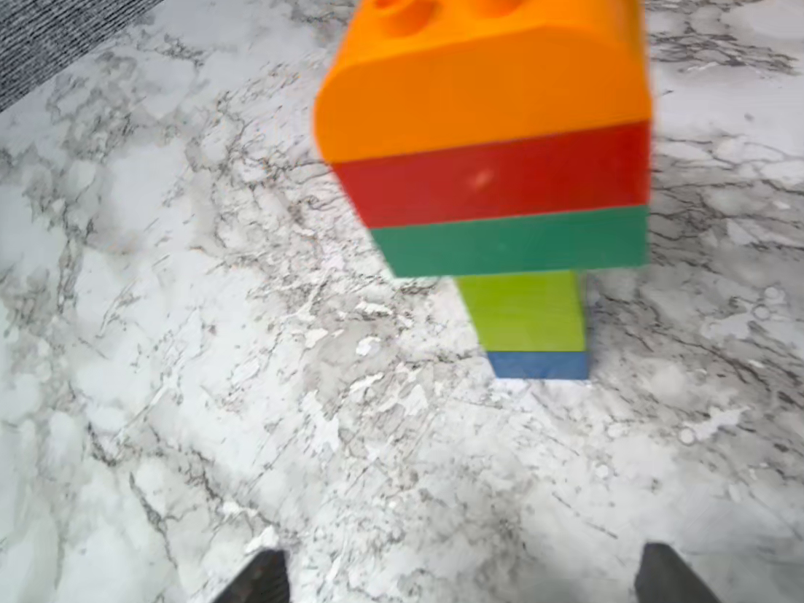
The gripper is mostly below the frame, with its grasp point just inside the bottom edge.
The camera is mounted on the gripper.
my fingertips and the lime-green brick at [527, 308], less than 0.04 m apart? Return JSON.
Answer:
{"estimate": false}
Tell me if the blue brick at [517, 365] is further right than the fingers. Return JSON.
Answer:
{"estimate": true}
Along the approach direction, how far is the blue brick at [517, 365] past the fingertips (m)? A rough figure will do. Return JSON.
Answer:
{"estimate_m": 0.08}
